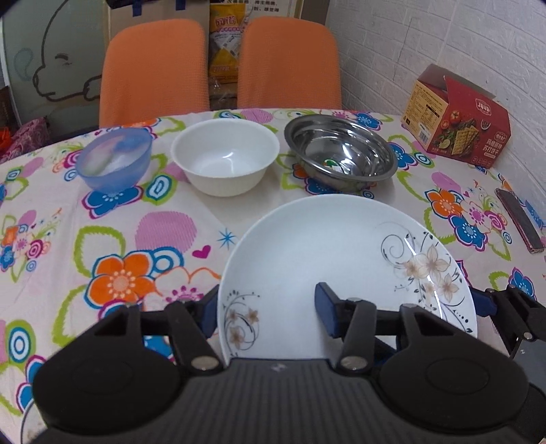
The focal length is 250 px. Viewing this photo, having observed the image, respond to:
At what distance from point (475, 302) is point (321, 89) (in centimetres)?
86.3

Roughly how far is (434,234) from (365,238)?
0.522ft

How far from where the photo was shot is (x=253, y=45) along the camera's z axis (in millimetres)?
670

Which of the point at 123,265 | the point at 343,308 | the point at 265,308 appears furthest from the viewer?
the point at 123,265

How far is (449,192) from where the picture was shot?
343 mm

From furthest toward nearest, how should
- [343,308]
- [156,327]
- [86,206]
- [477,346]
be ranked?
[86,206]
[343,308]
[156,327]
[477,346]

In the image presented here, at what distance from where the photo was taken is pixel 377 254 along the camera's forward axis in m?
0.185

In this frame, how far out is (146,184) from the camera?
26.9cm

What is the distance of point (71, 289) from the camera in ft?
0.566

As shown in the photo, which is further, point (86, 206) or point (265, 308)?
point (86, 206)

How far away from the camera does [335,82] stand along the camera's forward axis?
81.1cm

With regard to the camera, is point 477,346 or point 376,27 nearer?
point 477,346

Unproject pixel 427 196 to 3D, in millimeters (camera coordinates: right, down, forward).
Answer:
(214, -44, 329)

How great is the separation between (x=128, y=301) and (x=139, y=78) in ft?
2.438

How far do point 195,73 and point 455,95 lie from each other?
68.7 cm

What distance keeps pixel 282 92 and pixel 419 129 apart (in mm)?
516

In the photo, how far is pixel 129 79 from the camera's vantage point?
59.2 cm

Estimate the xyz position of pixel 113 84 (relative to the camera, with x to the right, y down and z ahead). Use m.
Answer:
(-0.537, -0.451, 0.580)

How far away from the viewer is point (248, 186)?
0.849 feet

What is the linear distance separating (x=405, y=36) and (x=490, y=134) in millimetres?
492

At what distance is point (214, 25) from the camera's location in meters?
0.824

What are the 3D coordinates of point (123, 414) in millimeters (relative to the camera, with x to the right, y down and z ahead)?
(-34, 40, 35)

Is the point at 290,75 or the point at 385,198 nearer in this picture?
the point at 385,198
